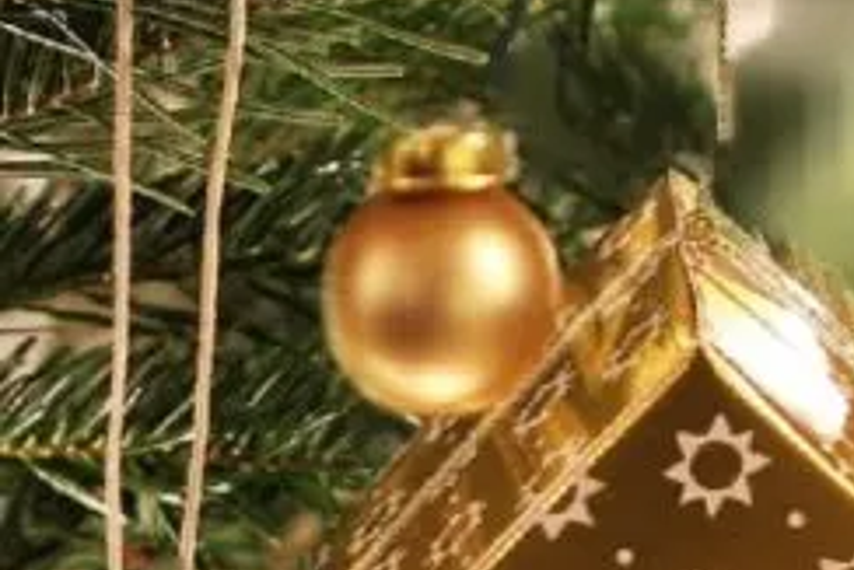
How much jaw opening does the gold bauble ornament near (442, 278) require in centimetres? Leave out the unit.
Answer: 3.3
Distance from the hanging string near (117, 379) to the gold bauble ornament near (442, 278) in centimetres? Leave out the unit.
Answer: 7.6
